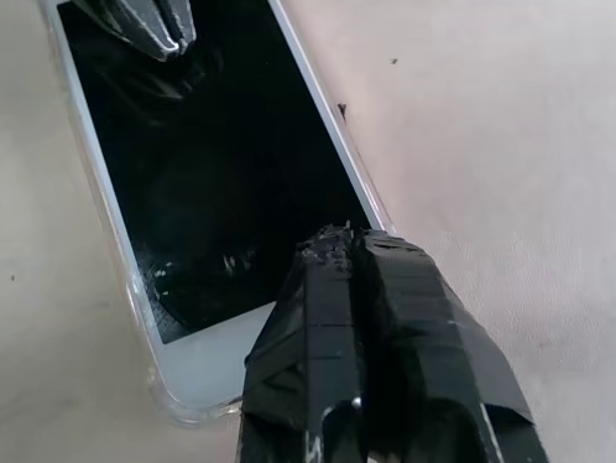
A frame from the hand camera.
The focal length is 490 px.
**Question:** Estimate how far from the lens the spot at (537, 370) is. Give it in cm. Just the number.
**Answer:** 9.9

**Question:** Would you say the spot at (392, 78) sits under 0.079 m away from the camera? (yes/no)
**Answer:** No.

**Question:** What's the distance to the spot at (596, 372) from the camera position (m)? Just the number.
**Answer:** 0.099

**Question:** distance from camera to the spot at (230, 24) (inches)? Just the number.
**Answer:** 4.5

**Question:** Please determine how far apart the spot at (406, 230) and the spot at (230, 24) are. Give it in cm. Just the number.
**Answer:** 6.5

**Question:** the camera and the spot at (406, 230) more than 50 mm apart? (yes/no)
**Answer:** Yes.

